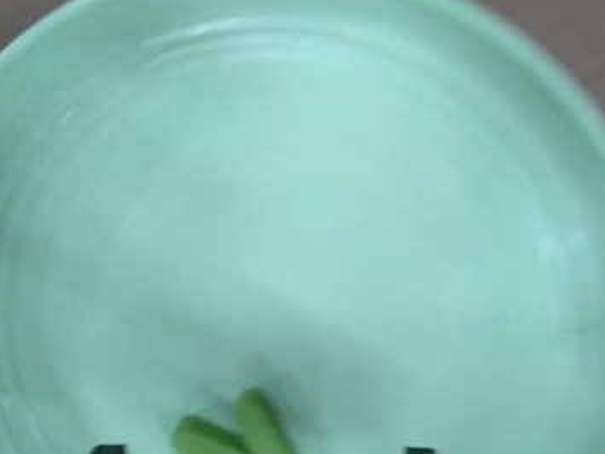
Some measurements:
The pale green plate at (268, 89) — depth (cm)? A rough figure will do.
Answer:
17 cm.
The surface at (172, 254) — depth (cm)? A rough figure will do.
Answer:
18 cm.
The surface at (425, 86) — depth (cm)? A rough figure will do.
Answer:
17 cm.
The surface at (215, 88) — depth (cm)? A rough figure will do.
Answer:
17 cm.
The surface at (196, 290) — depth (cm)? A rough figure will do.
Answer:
19 cm.
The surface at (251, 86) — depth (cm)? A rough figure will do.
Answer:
17 cm.
